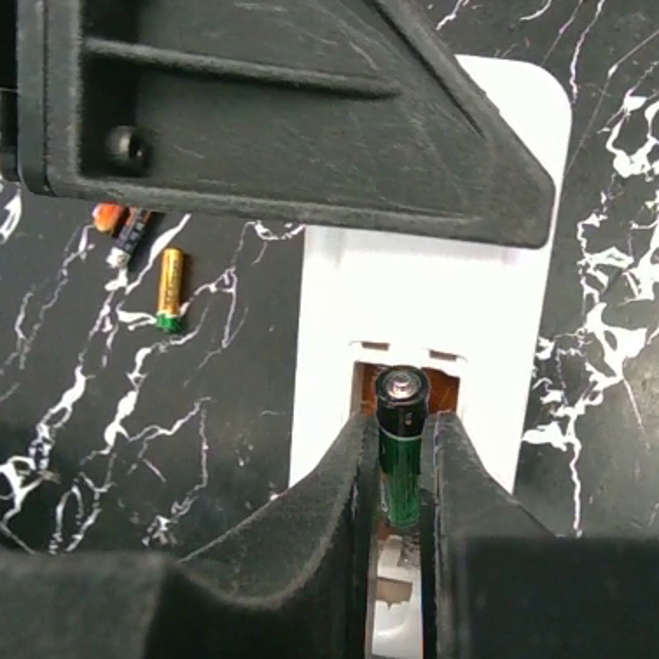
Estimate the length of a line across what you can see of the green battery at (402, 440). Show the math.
Actual size ~ 2.9 cm
Edge pixels: (402, 367), (402, 528)
Size in the image = 528 - 367 = 161 px
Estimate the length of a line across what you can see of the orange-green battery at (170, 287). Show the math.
Actual size ~ 4.2 cm
Edge pixels: (168, 330), (173, 249)
Size in the image = sqrt((173 - 168)**2 + (330 - 249)**2) = 81 px
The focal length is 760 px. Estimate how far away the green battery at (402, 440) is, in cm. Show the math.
Distance = focal length * actual size / size in the image = 760 * 2.9 / 161 = 13.7 cm
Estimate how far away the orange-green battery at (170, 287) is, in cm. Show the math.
Distance = focal length * actual size / size in the image = 760 * 4.2 / 81 = 39.4 cm
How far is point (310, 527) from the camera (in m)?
0.087
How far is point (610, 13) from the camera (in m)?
0.359
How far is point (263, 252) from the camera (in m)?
0.383
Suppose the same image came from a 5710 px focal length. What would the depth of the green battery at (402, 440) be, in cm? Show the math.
Distance = focal length * actual size / size in the image = 5710 * 2.9 / 161 = 102.9 cm
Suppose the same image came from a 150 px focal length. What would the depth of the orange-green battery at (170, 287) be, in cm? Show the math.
Distance = focal length * actual size / size in the image = 150 * 4.2 / 81 = 7.8 cm
